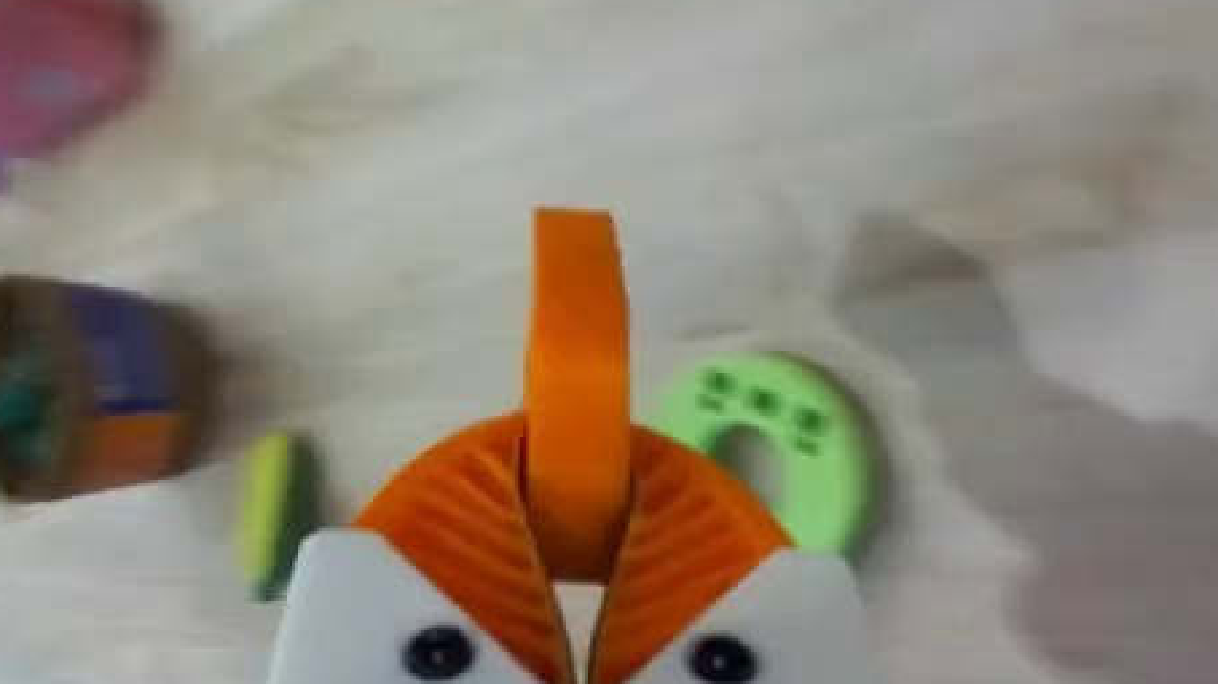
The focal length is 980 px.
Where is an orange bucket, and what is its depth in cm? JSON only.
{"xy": [76, 387], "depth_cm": 54.4}
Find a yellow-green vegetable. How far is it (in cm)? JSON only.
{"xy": [269, 513], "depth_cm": 53.3}
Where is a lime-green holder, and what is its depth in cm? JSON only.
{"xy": [782, 438], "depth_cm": 35.2}
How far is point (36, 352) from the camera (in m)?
0.59
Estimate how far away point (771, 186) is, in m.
0.38
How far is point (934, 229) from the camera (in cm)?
33.9
